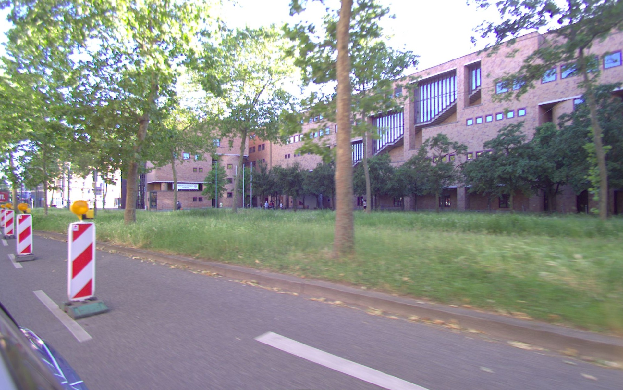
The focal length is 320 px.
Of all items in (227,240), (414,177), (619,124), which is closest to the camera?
(227,240)

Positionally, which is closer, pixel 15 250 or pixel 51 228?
pixel 15 250

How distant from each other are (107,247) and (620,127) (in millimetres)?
27642

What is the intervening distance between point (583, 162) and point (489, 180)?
615 cm

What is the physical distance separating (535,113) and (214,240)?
137 ft

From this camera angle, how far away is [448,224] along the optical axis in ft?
48.1

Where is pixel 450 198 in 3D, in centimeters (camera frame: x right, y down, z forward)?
(2141, 72, 4826)

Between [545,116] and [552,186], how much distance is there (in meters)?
11.5

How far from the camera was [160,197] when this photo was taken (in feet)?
234

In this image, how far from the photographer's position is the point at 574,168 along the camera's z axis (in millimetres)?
22932

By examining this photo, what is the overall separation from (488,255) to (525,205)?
41.6 meters

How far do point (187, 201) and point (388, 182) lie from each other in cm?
5449

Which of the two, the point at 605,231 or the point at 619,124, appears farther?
the point at 619,124

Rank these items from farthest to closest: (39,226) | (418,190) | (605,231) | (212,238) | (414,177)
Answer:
1. (418,190)
2. (414,177)
3. (39,226)
4. (605,231)
5. (212,238)

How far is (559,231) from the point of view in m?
11.9

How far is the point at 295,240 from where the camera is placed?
349 inches

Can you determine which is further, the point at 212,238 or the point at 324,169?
the point at 324,169

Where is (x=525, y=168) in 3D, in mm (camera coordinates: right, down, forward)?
(15511, -1753, 22917)

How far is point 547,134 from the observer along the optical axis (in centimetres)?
2976

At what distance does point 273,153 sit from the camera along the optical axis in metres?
79.6

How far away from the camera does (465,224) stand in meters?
14.3

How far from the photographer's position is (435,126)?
46380 millimetres

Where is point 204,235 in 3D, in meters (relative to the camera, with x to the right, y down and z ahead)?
(-2.72, 1.09, 8.67)
